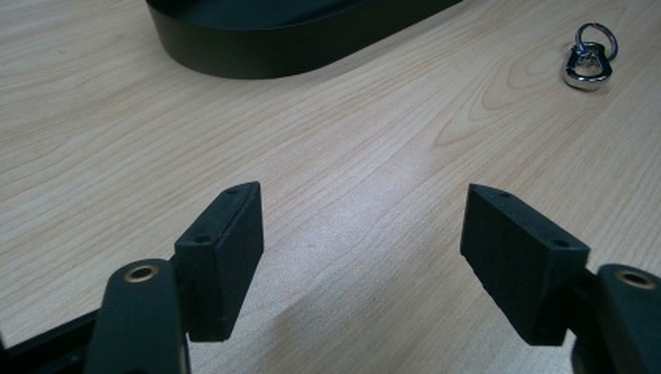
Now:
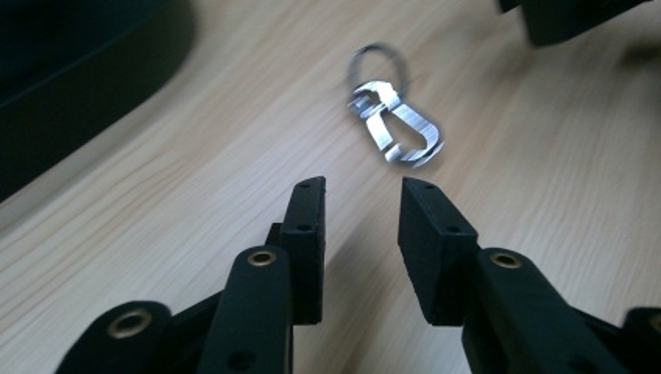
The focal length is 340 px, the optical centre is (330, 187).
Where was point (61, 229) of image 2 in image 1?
[443, 36]
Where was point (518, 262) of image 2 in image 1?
on the gripper
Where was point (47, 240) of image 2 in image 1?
[438, 38]
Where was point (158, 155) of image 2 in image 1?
[478, 19]
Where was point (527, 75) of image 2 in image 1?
out of view
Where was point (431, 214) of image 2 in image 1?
on the gripper
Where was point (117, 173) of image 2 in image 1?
[460, 23]
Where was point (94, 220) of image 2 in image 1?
[458, 35]
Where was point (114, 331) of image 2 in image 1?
on the gripper
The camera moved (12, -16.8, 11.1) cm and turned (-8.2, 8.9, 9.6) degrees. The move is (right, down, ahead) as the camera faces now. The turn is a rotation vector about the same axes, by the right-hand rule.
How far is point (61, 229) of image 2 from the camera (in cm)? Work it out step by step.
Same point in image 1: (443, 36)
Lens distortion: small
Without the rotation = (443, 36) rotated by (8.2, -8.9, -9.6) degrees = (362, -34)
Parallax in x = 362 - 61 = 301 px
Pixels from centre = 362 - 330 = 32 px
Depth = (focal length * move right - pixels from centre * move ahead) / parallax = (340 * 12 - 32 * 11.1) / 301 = (4080 - 355.2) / 301 = 3724.8 / 301 = 12.4 cm
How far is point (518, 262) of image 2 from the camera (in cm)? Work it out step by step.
Same point in image 1: it moves with the camera, so can't triangulate
Depth: about 6.6 cm
